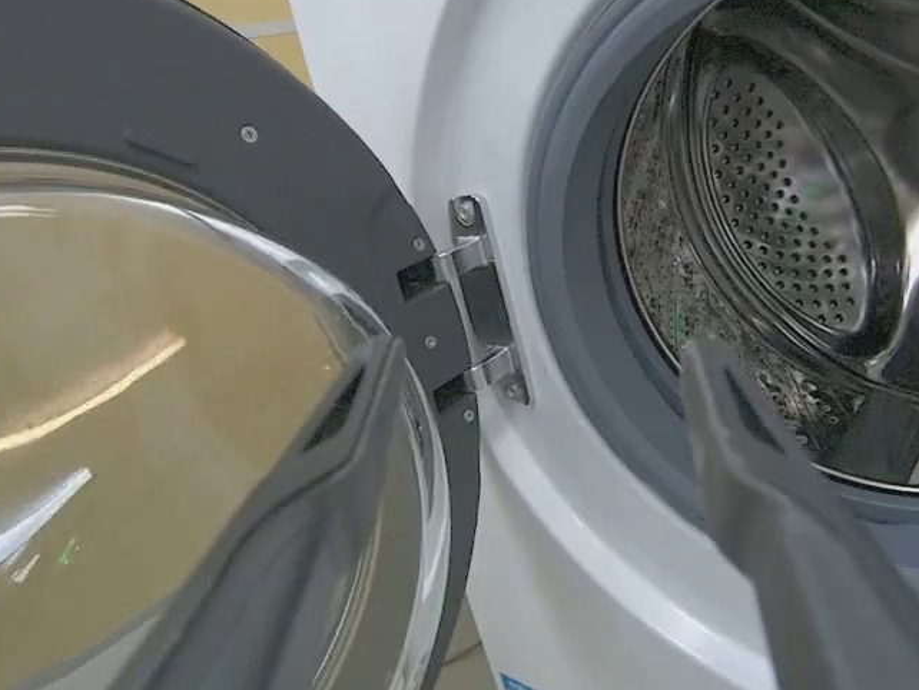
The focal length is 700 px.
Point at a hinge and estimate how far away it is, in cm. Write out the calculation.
Position in the image: (465, 261)
Edges: (451, 203), (496, 389)
Span in pixels = sqrt((496 - 451)^2 + (389 - 203)^2) = 191 px
Physical span ≈ 12.0 cm
Depth = focal length * physical span / span in pixels = 700 * 12.0 / 191 = 44.0 cm
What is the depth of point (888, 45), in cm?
56.6
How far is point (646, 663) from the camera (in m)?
0.47
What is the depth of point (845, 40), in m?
0.58
